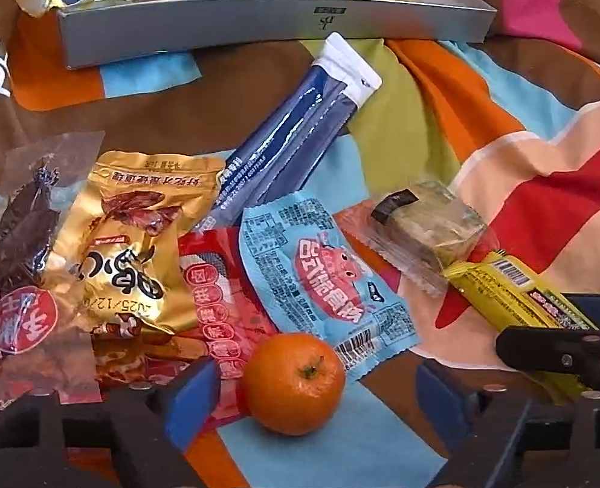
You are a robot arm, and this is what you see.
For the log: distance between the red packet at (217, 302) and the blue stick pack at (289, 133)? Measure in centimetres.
About 9.1 cm
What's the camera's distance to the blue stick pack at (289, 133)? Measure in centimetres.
About 21.8 cm
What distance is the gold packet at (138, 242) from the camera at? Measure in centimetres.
About 15.9 cm
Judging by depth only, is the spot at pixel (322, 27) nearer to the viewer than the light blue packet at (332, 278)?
No
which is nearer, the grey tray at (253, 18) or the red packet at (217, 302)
The red packet
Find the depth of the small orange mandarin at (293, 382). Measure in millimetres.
About 140 mm
